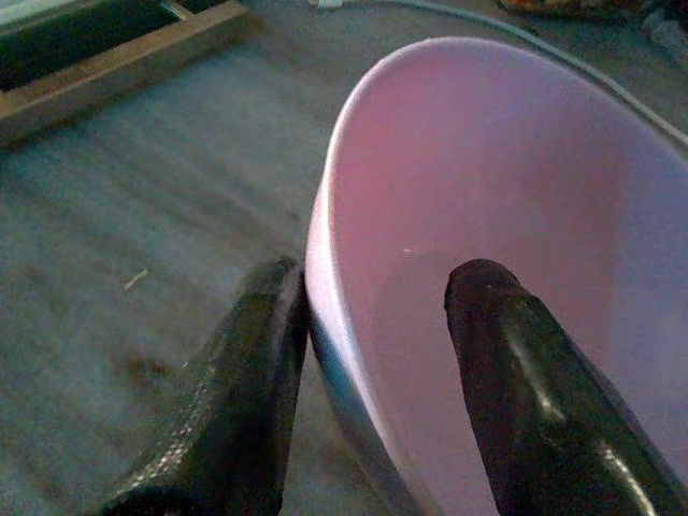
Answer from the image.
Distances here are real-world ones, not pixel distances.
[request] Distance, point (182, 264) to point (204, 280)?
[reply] 1.2 cm.
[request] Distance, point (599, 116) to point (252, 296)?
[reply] 13.7 cm.
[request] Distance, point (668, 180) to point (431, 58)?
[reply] 9.6 cm.
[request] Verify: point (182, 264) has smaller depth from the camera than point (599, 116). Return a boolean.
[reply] False
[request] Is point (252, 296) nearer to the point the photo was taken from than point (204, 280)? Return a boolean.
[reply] True
